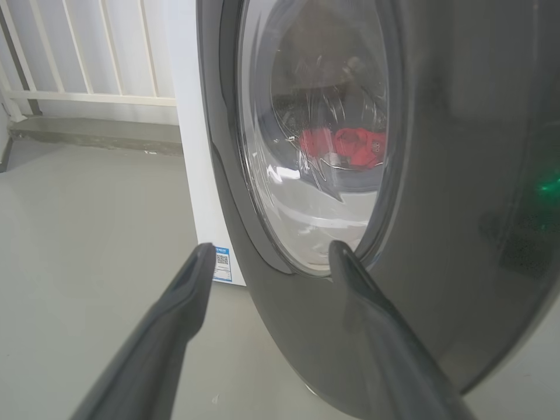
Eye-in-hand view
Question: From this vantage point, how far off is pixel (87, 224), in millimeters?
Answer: 818mm

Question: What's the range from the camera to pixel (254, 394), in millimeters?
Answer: 500mm

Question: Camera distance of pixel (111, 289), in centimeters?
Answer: 63.8cm

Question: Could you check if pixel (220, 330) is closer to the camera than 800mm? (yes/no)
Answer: yes

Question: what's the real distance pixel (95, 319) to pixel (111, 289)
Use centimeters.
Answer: 8.2cm

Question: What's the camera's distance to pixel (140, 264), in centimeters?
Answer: 70.9cm

